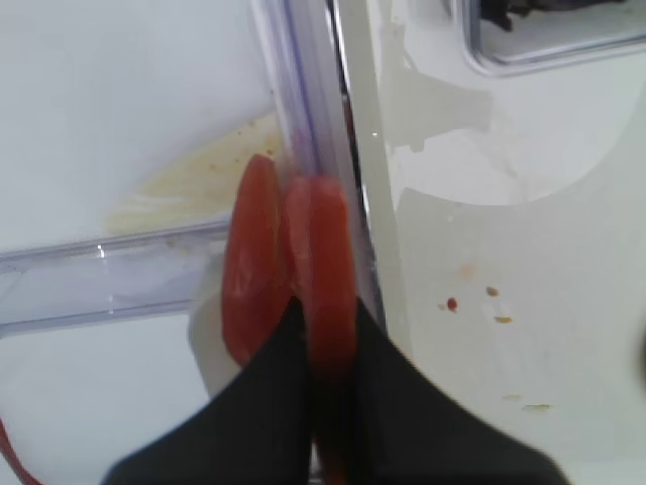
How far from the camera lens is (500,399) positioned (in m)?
0.208

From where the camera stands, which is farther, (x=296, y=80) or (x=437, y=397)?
(x=296, y=80)

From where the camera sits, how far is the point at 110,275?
18.9 cm

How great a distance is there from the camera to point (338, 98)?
0.155m

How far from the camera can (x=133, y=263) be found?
0.613 ft

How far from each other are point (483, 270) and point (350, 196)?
0.057 metres

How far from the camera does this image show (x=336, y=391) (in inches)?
3.68

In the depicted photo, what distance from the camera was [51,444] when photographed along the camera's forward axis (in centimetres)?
23.4

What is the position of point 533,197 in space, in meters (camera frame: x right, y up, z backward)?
(0.070, 0.007, -0.167)

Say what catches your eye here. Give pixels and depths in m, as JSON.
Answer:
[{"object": "tomato slices", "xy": [321, 258], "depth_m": 0.093}]

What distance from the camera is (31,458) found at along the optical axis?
239 mm

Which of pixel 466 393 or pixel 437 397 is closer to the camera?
pixel 437 397

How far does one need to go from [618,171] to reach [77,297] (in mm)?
200

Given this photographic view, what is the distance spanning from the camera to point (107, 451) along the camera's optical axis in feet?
0.769

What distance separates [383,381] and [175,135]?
11.6 centimetres

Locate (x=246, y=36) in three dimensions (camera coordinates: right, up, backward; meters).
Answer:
(-0.023, 0.054, -0.149)

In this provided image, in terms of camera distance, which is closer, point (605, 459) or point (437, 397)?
point (437, 397)
